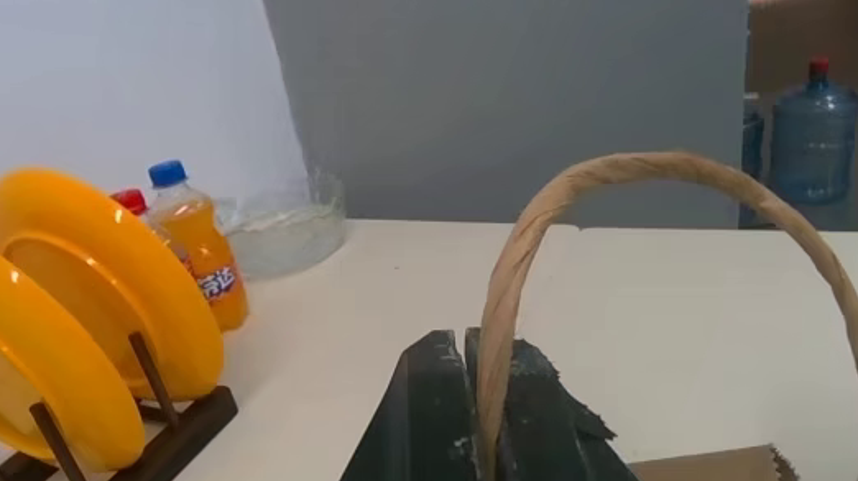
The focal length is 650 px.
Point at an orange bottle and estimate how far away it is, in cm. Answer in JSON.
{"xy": [183, 210], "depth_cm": 51.9}
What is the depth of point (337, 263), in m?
0.66
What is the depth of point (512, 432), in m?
0.07
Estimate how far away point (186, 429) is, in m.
0.43
